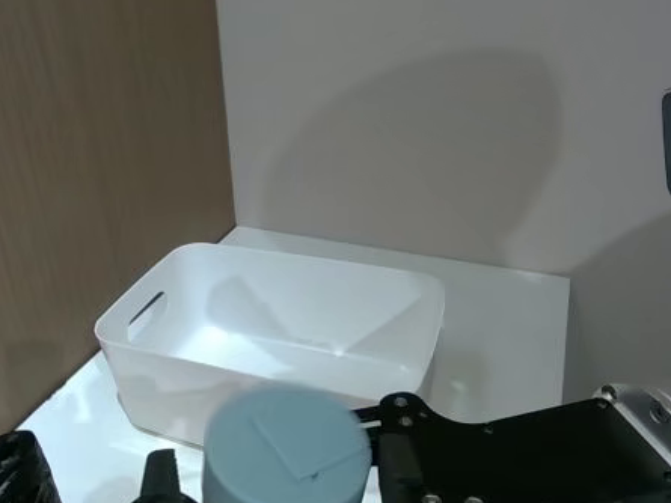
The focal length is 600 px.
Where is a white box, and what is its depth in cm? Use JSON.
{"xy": [223, 320], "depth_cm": 71.0}
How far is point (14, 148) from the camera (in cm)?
54.4
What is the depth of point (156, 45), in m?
0.699
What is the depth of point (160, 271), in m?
0.644
